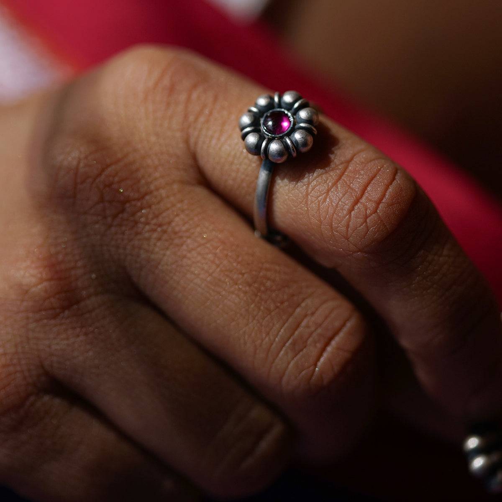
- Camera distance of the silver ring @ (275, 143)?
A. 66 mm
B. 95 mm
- B. 95 mm
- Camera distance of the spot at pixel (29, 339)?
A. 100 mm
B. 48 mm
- A. 100 mm
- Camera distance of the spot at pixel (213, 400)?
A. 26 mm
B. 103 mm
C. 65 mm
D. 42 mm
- B. 103 mm
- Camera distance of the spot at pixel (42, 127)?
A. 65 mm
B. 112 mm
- B. 112 mm
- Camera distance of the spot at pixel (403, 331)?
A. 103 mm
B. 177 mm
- A. 103 mm
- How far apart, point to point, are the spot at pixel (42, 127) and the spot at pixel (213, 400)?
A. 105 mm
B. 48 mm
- B. 48 mm
